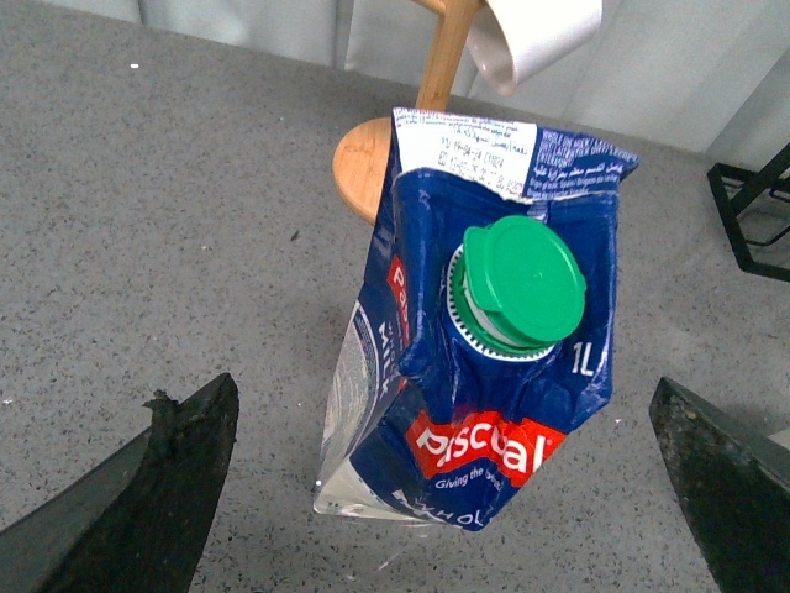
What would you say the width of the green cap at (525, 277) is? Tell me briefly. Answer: Width-wise, the green cap at (525, 277) comes in at 31 millimeters.
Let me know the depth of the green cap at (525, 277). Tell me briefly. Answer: The depth of the green cap at (525, 277) is 109 millimeters.
